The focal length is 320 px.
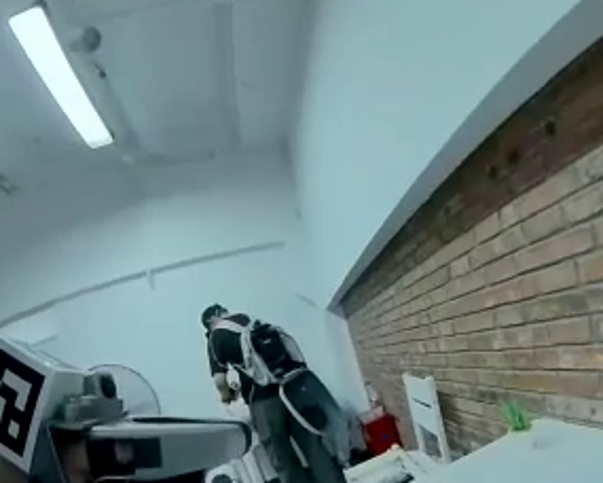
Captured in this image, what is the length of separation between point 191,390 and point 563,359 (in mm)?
2858

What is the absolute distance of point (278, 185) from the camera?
3218mm

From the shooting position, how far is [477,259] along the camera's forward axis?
0.77 meters

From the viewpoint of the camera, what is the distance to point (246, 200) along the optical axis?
318.4cm

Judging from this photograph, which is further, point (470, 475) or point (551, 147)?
point (551, 147)

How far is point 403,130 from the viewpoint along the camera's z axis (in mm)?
851

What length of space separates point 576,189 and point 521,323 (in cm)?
34.0

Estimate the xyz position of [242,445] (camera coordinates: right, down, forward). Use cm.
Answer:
(-5.0, 13.0, 19.9)

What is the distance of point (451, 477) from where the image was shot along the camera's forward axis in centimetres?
44.5

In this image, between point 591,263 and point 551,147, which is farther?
point 551,147

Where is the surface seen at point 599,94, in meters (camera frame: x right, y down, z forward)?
(0.441, -0.292, 0.381)

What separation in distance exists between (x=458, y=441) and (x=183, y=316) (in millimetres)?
2491

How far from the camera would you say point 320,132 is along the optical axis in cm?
185.9

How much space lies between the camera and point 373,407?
7.092ft

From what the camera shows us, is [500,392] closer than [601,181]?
No

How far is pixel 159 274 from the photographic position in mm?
3002

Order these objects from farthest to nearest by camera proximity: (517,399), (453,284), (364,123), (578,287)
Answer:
(364,123)
(453,284)
(517,399)
(578,287)

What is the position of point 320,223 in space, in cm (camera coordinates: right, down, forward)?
(12.0, -11.7, 221.1)

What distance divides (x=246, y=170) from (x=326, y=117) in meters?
1.71

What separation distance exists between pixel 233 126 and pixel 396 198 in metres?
2.52

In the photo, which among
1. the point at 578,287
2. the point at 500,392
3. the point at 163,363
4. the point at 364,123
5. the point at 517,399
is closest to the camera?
the point at 578,287

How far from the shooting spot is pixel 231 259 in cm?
302.2

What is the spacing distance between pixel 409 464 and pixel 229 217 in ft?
8.43
